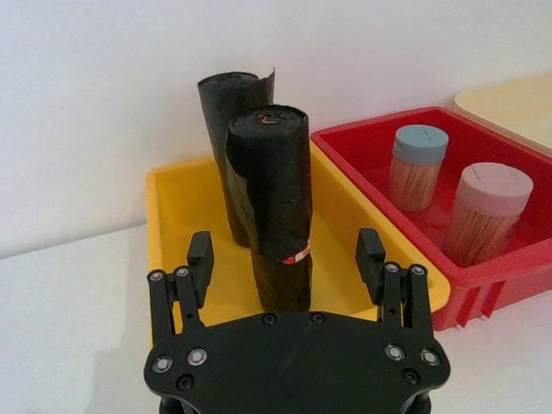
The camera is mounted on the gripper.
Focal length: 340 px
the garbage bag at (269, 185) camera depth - 19 cm.
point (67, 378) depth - 26 cm.
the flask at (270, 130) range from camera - Can't see any flask.
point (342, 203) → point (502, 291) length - 14 cm.
